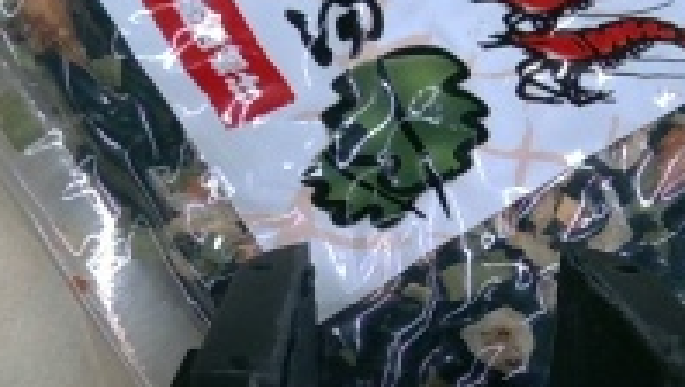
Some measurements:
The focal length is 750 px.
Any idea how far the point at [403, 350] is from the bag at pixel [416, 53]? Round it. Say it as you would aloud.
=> five centimetres
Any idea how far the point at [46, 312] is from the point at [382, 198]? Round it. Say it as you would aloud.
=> six centimetres
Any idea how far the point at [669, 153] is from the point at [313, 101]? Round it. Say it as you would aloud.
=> six centimetres
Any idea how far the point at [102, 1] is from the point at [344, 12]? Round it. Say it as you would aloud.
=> four centimetres
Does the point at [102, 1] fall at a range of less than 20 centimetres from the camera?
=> yes
